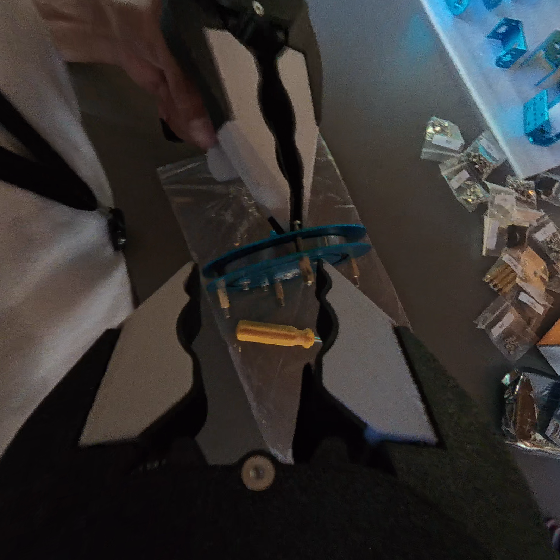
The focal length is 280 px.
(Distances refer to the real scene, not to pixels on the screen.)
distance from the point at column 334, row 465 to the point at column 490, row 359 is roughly 326mm
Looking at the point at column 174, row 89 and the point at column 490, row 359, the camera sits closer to the point at column 174, row 89.
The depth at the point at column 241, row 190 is 282mm.
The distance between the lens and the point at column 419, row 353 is 84mm.
